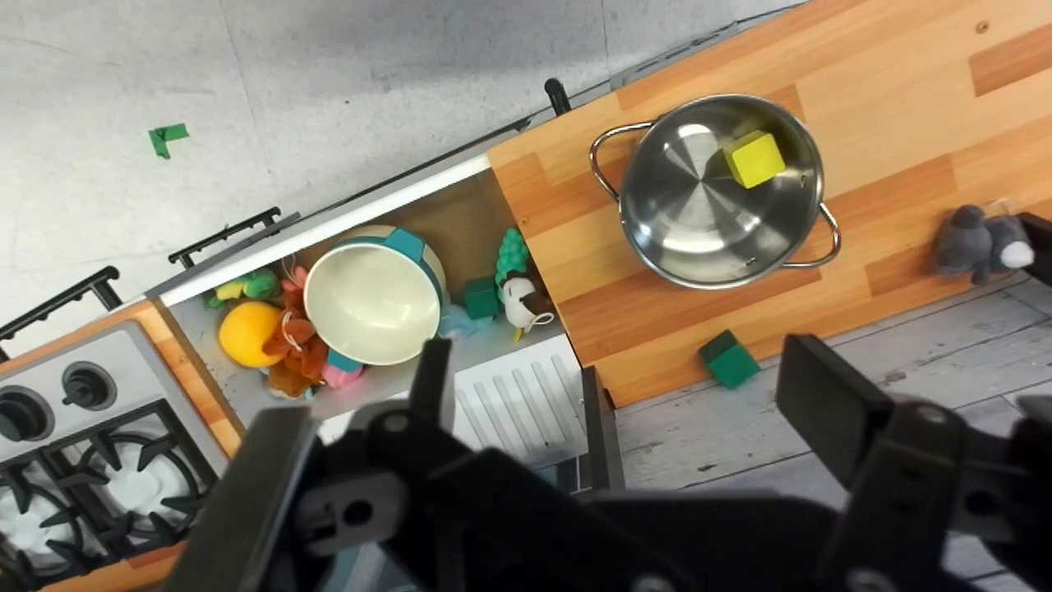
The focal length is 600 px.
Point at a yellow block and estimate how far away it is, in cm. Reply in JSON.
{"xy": [754, 159], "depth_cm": 42.9}
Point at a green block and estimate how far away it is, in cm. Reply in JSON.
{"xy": [731, 360], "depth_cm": 49.5}
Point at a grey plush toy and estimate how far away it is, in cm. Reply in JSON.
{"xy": [974, 239], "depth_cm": 43.9}
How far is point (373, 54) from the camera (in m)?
1.01
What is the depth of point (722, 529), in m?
0.09
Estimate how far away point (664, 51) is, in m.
0.97
